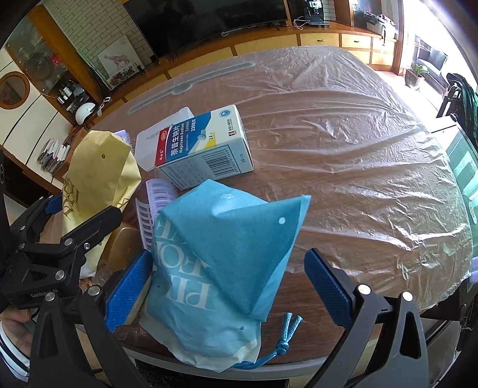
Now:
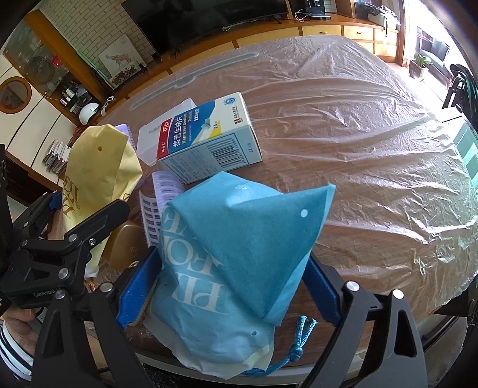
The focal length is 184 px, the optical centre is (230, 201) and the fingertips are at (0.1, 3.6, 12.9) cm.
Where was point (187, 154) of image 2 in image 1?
[183, 163]
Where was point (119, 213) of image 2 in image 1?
[112, 219]
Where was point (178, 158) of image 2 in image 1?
[175, 166]
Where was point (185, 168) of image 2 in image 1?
[181, 175]
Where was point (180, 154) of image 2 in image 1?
[177, 162]
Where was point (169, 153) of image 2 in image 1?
[166, 161]
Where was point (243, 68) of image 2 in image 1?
[239, 77]
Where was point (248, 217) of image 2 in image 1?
[232, 224]
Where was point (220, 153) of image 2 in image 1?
[214, 163]
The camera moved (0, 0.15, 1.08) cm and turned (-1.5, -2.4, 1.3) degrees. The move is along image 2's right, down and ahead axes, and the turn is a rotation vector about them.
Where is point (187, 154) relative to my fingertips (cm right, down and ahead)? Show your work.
In image 1: (183, 163)
Lens distortion: small
Without the rotation = (183, 163) rotated by (1.5, 2.4, -1.3) degrees = (190, 159)
Disparity in y = 159 − 154 = 5 px, too small to triangulate
Depth by eye ≈ 13.3 cm
Right of the camera = (x − centre x) × depth ÷ focal length = (187 − 230) × 13.3 ÷ 184 = -3.1 cm
Down from the camera = (y − centre y) × depth ÷ focal length = (154 − 201) × 13.3 ÷ 184 = -3.4 cm
From the fingertips = (right, down, depth) − fingertips = (-3.1, -3.4, 13.3) − (0.1, 3.6, 12.9) = (-3.2, -7.0, 0.4) cm
Between the fingers? no
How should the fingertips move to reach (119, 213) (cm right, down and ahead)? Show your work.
In image 1: (112, 219)
Lens distortion: too large to triangulate
Depth by eye ≈ 11.1 cm
Right of the camera ≈ -7.7 cm
Down from the camera ≈ 0.9 cm
From the fingertips = (right, down, depth) − fingertips = (-7.7, 0.9, 11.1) − (0.1, 3.6, 12.9) = (-7.8, -2.7, -1.8) cm
Between the fingers? no
